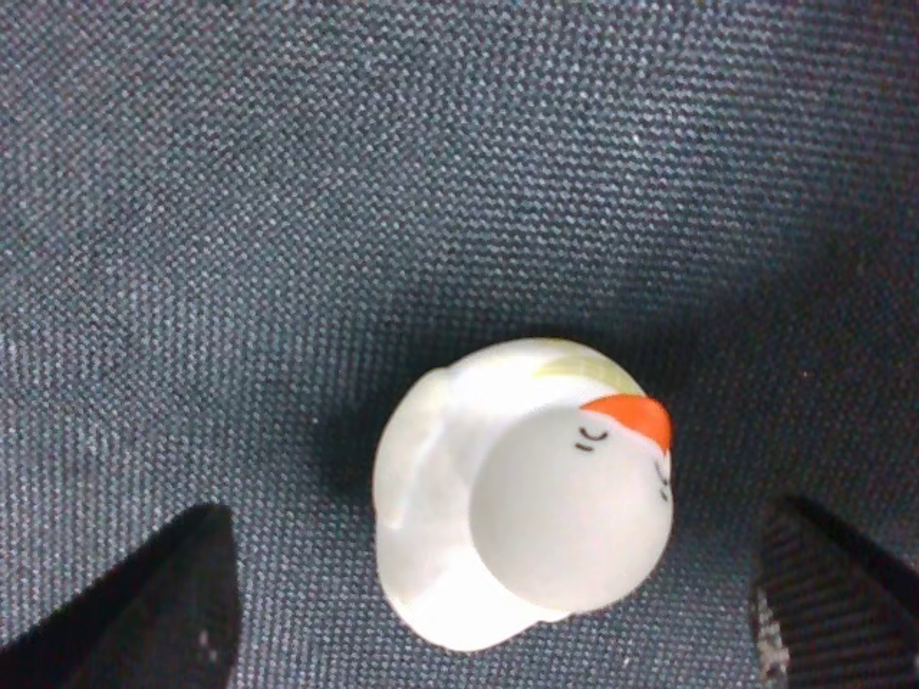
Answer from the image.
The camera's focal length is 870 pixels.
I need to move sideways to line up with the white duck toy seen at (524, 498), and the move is 0.4cm to the right.
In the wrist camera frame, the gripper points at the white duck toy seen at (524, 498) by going up.
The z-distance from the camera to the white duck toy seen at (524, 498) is 11.4cm.
